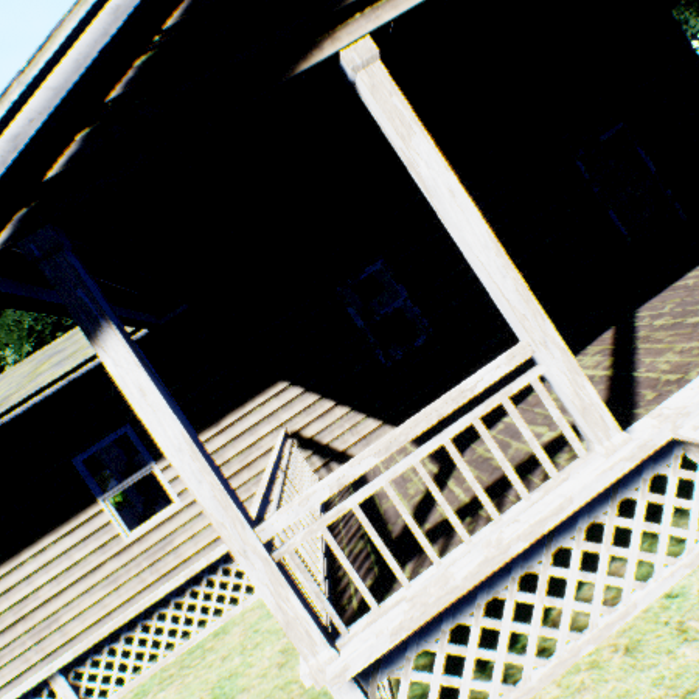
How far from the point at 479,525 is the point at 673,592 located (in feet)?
4.59

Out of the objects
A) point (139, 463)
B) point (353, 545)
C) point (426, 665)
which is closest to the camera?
point (426, 665)

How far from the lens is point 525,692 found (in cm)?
353

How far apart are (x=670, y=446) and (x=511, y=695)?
83.2 inches

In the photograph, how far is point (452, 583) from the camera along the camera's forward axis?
3325mm

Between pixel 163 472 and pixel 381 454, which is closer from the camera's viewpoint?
pixel 381 454

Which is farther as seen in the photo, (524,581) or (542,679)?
(524,581)

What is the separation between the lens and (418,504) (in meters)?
5.06

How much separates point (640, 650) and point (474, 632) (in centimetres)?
108

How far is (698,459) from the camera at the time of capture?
140 inches

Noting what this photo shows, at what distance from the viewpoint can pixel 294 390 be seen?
834 centimetres

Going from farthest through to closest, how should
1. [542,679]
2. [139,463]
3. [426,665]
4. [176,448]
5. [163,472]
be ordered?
[139,463] > [163,472] > [426,665] > [542,679] > [176,448]

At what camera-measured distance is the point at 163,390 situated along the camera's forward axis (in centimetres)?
341

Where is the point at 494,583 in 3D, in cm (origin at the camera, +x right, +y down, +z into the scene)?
(103, 166, 356)

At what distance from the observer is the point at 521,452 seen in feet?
15.3

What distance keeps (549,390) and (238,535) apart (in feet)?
12.8

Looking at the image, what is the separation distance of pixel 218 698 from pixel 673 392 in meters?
6.15

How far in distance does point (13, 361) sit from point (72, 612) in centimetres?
3482

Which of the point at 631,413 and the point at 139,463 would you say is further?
the point at 139,463

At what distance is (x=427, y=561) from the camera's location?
393 cm

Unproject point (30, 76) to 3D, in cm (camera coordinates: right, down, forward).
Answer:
(-172, -147, 268)

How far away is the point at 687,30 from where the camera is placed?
61.5 meters

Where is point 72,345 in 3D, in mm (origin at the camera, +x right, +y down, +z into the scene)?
(-5306, -82, 9657)
